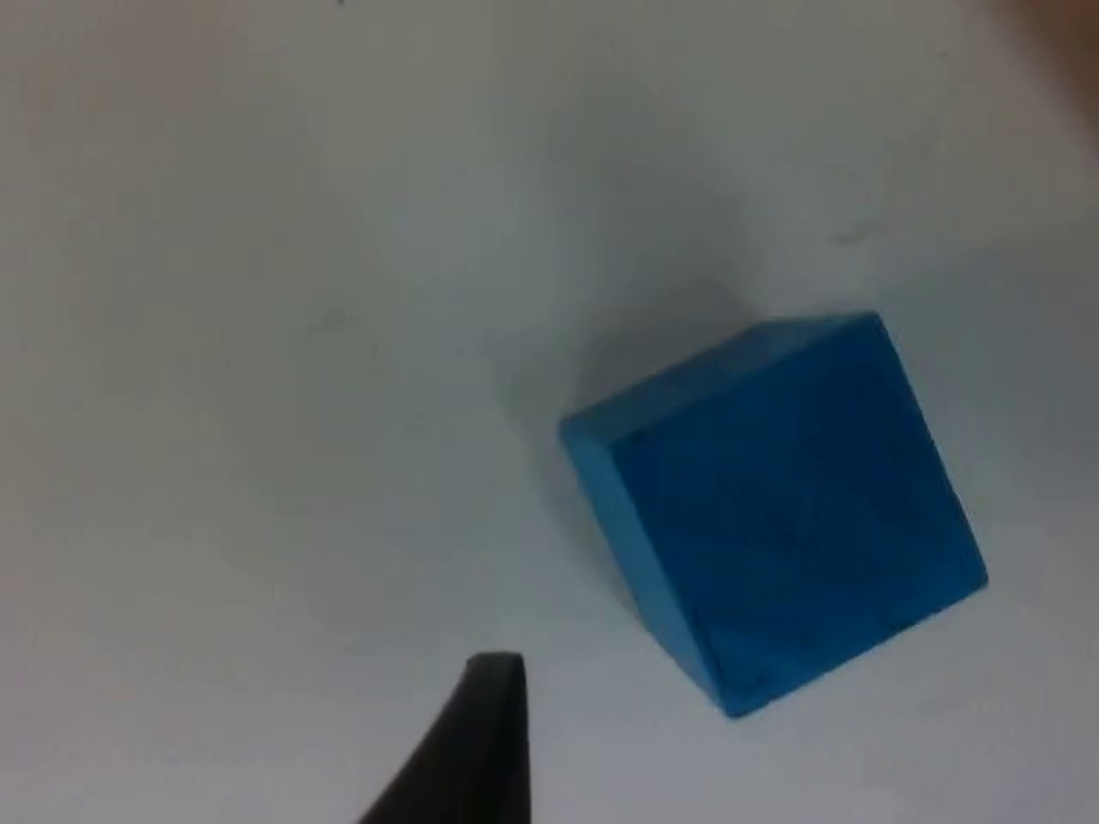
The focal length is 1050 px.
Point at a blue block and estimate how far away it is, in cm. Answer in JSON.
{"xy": [777, 505], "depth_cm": 16.7}
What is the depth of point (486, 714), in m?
0.098
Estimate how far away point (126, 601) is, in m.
0.198
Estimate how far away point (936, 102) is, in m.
0.225
